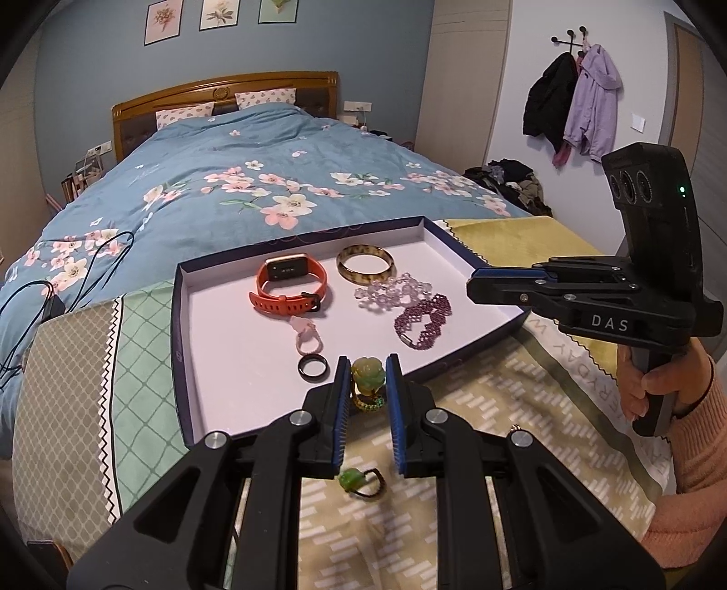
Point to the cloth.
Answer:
[545,484]

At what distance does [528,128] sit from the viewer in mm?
1309

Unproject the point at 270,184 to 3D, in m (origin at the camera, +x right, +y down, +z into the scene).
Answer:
(-0.247, -0.278, 0.651)

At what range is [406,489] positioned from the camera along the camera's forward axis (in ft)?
0.45

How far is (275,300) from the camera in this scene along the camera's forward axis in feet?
0.74

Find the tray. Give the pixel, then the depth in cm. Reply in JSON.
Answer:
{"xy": [180, 317], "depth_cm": 19.8}

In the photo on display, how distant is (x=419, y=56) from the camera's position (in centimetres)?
185.8

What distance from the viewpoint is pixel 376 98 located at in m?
2.05

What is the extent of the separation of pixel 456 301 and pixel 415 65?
2.69 m

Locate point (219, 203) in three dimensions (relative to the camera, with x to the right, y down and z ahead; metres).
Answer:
(-0.298, -0.181, 0.491)

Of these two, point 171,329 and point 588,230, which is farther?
point 588,230

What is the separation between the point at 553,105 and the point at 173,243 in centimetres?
182.2

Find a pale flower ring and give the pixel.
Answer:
(366,376)

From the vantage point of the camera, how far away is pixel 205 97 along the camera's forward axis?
1.39 m

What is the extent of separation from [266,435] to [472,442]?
0.06 metres

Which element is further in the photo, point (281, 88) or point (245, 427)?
point (281, 88)

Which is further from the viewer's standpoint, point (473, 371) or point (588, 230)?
point (588, 230)

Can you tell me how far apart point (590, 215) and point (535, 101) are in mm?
766

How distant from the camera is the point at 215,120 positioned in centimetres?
136.9

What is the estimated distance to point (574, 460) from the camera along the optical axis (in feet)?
0.47
